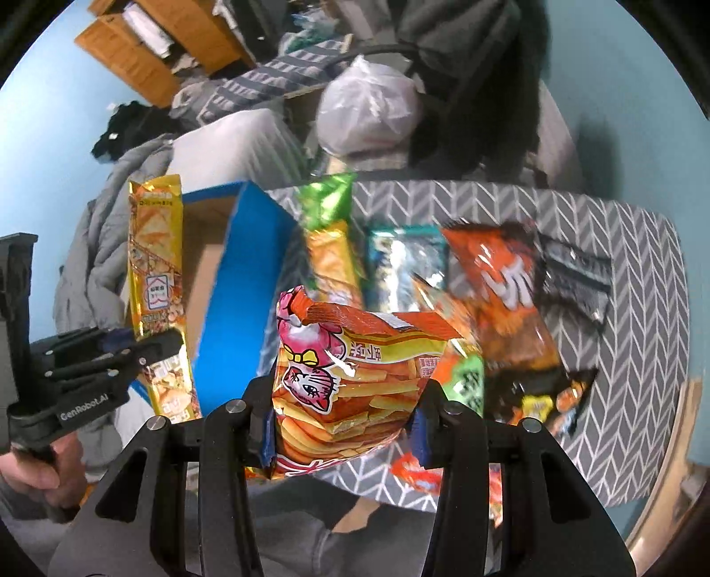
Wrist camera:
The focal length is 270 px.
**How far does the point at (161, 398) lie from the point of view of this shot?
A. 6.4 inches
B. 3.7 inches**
A.

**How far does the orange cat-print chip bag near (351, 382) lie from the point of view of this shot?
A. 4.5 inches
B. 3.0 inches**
B.

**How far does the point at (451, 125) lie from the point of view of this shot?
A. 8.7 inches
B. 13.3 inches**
B.

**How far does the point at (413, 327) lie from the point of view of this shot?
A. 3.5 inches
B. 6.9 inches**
A.

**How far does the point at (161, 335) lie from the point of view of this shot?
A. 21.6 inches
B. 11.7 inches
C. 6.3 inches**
C.

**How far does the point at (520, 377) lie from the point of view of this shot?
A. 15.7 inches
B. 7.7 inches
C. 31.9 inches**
B.

